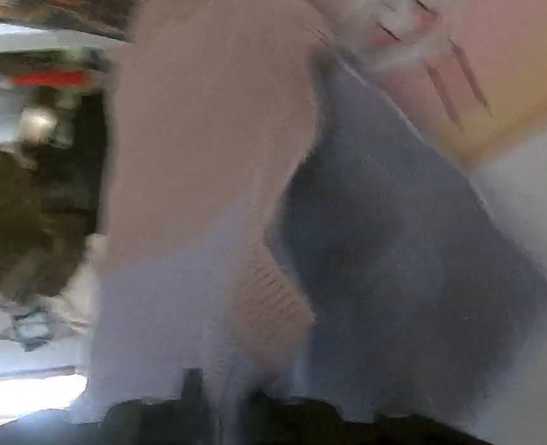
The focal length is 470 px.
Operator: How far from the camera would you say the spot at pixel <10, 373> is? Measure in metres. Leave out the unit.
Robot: 2.285
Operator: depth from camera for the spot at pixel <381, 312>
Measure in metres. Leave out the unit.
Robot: 0.159
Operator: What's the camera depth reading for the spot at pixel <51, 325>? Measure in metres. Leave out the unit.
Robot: 2.448
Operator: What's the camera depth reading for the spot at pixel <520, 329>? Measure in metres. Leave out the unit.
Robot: 0.134
